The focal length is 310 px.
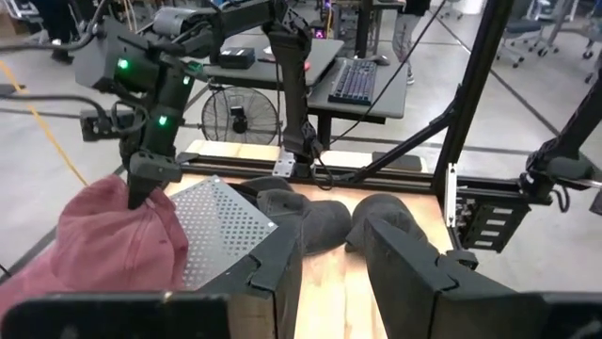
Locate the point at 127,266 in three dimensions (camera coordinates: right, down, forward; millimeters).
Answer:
(-220, 118, 378)

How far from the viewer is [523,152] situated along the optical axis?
103.54 inches

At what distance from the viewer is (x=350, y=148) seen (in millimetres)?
2678

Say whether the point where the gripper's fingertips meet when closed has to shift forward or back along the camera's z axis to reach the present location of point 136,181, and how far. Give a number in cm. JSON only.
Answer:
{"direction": "forward", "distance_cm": 30.6}

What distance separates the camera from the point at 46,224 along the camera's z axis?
192.1cm

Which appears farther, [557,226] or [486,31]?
[557,226]

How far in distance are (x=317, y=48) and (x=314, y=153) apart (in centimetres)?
85.0

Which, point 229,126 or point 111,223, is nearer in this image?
point 111,223

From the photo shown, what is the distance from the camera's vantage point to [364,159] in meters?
0.95

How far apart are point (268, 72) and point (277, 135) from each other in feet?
3.62

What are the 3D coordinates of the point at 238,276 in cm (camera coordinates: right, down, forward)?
(-1.4, 2.2, 6.4)

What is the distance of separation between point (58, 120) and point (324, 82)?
3.16m

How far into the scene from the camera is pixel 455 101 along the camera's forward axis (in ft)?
2.21

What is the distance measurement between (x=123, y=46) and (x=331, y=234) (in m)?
0.51

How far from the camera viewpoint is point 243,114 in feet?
7.13

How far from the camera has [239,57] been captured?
47.78 inches

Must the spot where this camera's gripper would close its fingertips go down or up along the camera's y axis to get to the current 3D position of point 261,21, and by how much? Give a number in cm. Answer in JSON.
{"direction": "up", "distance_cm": 27.2}

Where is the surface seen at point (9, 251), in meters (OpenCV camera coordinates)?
(-1.699, 0.458, 1.745)

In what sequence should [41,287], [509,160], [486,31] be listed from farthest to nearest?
[509,160]
[486,31]
[41,287]

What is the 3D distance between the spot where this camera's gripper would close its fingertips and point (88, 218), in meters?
0.41

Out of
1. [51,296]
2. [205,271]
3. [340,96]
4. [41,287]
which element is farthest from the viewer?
[340,96]

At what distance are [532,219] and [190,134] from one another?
2804 millimetres

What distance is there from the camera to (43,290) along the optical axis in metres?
0.36

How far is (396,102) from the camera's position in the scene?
3.823ft

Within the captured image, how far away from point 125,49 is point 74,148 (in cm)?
294.7

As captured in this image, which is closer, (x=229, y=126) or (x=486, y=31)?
(x=486, y=31)

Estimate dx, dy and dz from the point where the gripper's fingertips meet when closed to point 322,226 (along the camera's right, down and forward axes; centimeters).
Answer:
(3.1, 9.9, 55.9)
